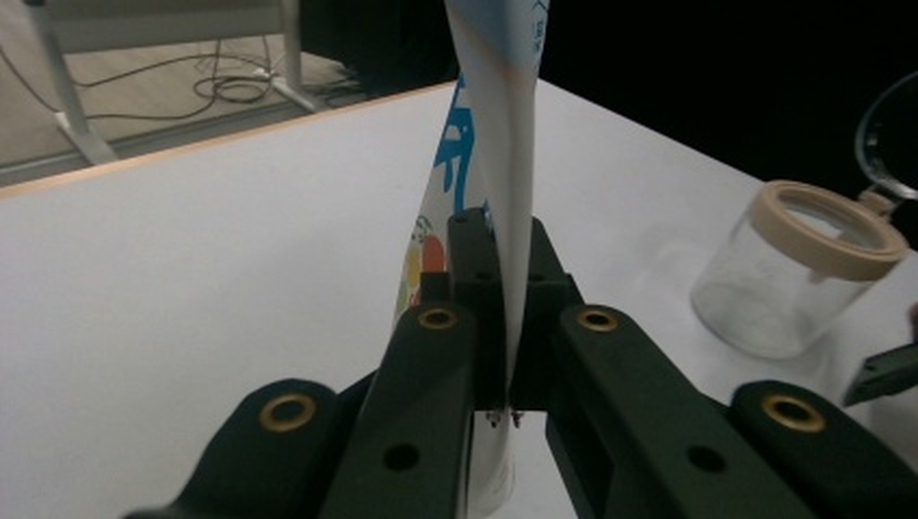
Question: What is the distance between the camera and the jar?
Answer: The camera sees the jar at a depth of 10.7 inches.

Question: What would a ruler say the jar is, lengthwise?
Answer: From one end to the other, the jar is roughly 4.6 inches.

